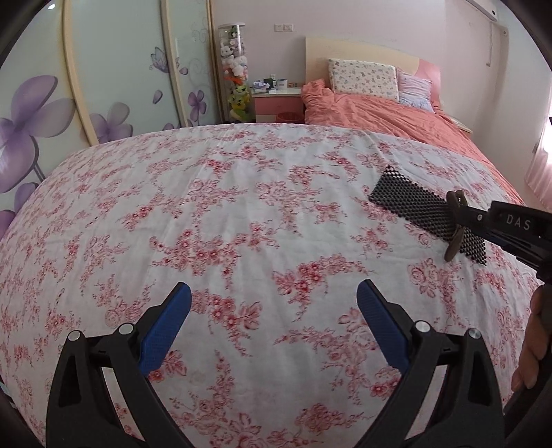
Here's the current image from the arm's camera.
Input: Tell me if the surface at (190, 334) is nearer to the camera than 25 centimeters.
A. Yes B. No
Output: A
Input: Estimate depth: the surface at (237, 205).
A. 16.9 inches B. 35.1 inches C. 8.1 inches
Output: C
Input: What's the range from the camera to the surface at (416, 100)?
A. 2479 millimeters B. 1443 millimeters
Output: B
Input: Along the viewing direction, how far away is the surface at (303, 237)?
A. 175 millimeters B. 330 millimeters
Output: A
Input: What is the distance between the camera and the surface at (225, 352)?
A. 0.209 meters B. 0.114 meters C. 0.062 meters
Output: B
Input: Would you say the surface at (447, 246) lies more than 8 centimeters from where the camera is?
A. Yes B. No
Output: A
